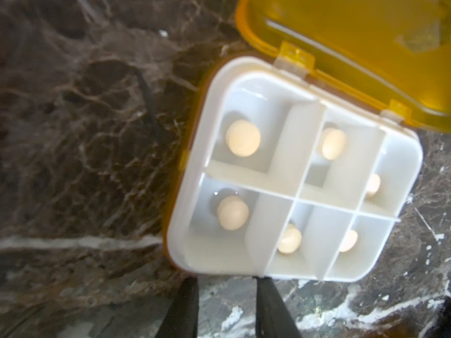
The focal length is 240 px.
### With the gripper opened to 2 inches, will the square white plastic pillbox at (x=298, y=188) fit between the fingers? Format: JSON
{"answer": false}

### Checking: how far is the square white plastic pillbox at (x=298, y=188) from my camera right now? (in inches) Format: JSON
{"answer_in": 3.2}

